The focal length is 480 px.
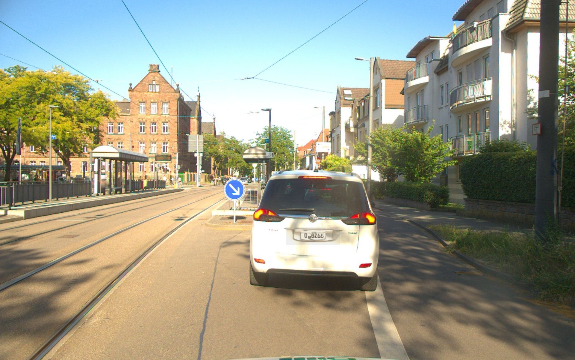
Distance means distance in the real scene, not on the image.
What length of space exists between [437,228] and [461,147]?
14.5 metres

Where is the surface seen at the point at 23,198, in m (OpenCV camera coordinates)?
(-11.79, 0.90, 21.20)

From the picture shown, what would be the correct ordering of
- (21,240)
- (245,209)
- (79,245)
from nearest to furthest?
(79,245), (21,240), (245,209)

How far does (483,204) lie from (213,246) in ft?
36.8

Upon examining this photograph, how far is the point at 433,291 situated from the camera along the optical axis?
696 cm

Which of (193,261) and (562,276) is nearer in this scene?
(562,276)

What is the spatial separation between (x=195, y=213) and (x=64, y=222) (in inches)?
220

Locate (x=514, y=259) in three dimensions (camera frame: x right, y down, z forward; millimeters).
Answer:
(3609, 1284, 7865)

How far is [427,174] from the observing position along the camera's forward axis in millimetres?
28951

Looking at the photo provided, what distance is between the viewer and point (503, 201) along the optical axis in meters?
16.4

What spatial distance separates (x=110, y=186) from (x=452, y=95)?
2397cm

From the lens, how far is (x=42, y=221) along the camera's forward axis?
17.0 metres

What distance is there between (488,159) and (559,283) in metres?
11.7

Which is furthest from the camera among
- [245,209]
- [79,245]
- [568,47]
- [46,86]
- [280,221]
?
[46,86]

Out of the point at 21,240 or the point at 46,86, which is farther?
the point at 46,86

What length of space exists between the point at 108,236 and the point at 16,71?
54227mm

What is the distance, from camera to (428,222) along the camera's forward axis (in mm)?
16576

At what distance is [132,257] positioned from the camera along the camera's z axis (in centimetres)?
936

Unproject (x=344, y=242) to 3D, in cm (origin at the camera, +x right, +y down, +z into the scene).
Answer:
(67, 80, 620)

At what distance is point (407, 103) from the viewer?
1594 inches

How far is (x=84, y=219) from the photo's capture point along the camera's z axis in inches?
694

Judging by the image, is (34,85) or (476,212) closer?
(476,212)

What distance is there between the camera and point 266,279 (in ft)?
20.8
